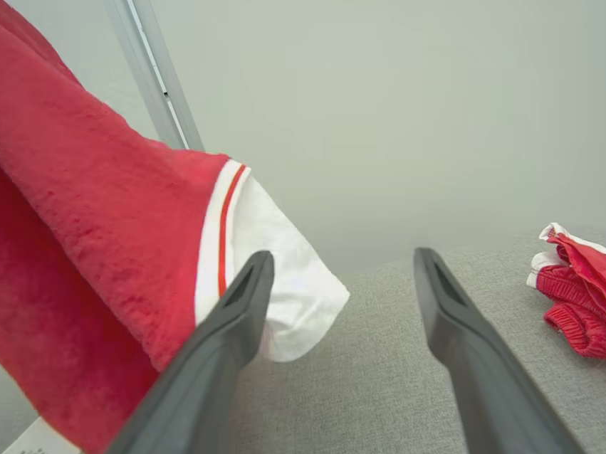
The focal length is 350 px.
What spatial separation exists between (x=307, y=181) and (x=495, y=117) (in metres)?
0.397

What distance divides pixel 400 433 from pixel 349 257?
1.841 feet

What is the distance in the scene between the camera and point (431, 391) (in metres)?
0.265

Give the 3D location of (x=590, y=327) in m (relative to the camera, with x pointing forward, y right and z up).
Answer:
(0.244, 0.217, -0.076)

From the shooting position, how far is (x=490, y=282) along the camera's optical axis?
37.4 cm

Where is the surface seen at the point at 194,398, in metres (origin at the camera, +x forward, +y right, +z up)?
(0.066, -0.020, -0.032)

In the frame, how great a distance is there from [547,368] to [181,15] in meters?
0.758

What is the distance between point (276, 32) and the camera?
0.652 m

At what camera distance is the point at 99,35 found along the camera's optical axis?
0.675 meters

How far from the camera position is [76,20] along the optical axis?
66.9 centimetres

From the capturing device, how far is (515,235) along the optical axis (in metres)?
0.465

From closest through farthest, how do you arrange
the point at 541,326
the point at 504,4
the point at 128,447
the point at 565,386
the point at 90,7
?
the point at 128,447 < the point at 565,386 < the point at 541,326 < the point at 504,4 < the point at 90,7

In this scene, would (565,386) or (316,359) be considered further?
(316,359)

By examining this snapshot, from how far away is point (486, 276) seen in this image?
0.387m

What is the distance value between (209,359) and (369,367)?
26.4 cm

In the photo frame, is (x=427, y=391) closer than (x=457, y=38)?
Yes

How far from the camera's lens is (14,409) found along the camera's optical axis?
0.404 metres

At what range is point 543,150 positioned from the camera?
682mm

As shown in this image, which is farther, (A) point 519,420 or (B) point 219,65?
(B) point 219,65

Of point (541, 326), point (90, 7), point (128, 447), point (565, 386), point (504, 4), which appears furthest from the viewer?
point (90, 7)

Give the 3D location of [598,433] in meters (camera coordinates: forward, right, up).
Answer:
(0.200, 0.187, -0.131)

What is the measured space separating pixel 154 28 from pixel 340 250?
1.854ft

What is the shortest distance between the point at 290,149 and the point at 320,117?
3.48 inches
